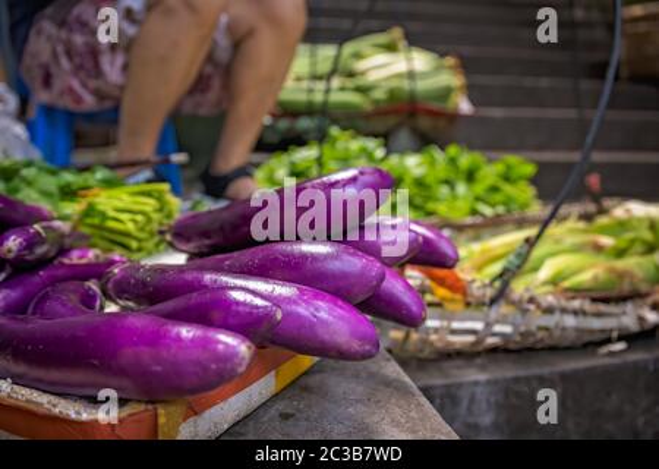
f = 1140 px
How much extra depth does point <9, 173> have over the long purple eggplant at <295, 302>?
34 centimetres.

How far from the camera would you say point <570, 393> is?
120 centimetres.

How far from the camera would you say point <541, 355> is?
122 centimetres.

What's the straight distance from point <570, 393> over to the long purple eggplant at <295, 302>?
41 centimetres.

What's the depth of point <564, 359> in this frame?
121 centimetres.

